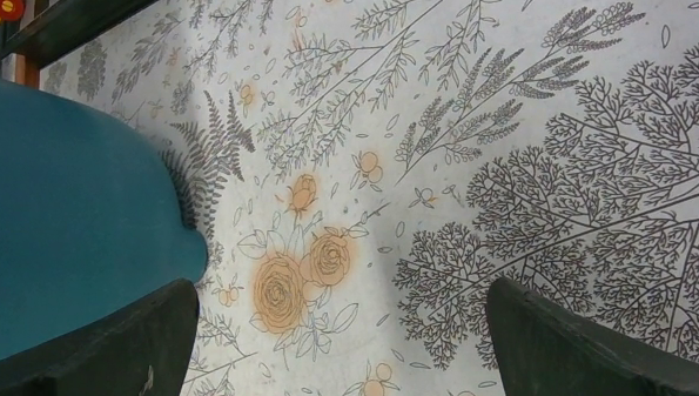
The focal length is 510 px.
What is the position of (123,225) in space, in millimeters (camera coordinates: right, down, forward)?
(-122, 15, 273)

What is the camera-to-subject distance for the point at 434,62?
22.9 centimetres

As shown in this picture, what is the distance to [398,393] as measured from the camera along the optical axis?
22.0 cm

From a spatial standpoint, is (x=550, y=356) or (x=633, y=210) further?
(x=633, y=210)

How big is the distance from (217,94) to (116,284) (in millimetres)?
136

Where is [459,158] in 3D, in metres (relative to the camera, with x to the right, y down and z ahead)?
(0.046, -0.017, 0.215)

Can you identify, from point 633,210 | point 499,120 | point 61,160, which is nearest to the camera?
point 633,210

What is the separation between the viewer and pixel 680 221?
16.2 centimetres

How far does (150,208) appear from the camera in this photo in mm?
292

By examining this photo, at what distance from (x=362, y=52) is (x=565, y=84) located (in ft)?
0.338

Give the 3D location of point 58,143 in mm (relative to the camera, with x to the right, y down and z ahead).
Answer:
(-153, -28, 265)

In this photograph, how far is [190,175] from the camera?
0.340 metres

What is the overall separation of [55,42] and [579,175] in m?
0.487

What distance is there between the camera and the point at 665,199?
16.6 cm

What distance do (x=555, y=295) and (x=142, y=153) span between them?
0.247 meters

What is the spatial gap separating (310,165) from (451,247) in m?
0.094

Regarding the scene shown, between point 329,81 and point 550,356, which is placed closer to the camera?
point 550,356

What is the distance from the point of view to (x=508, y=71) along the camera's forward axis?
206mm

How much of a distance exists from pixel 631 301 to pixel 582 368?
9.5 centimetres

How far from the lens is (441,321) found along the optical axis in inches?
8.31

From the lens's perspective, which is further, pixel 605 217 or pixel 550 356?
pixel 605 217

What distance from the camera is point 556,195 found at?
0.188 metres

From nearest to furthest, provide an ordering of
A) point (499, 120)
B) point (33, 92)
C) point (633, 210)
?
point (633, 210)
point (499, 120)
point (33, 92)
